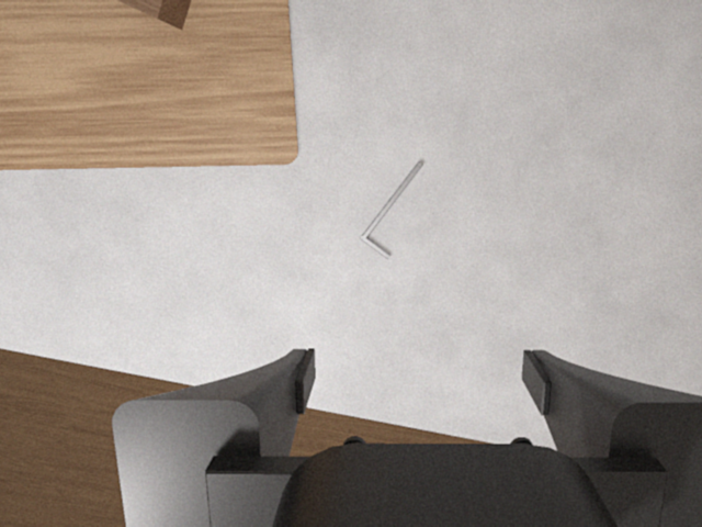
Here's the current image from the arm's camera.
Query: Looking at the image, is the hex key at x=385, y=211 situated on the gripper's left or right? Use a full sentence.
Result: With the gripper as reference, the hex key at x=385, y=211 sits to the left.
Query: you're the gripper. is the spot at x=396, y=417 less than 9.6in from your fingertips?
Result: no
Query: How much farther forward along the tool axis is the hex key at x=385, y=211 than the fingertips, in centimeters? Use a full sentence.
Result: The axial distance from the jaws to the hex key at x=385, y=211 is 29.2cm.
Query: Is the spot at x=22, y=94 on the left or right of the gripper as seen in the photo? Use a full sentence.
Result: From the hand's current position, the spot at x=22, y=94 is to the left.
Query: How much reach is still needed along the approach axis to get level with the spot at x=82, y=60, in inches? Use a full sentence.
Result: The forward distance from the fingertips along the approach axis to the spot at x=82, y=60 is 11.5in.
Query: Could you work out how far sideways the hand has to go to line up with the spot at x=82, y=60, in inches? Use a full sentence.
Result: Lining my fingers up with the spot at x=82, y=60 takes a sideways move of 10.5in left.
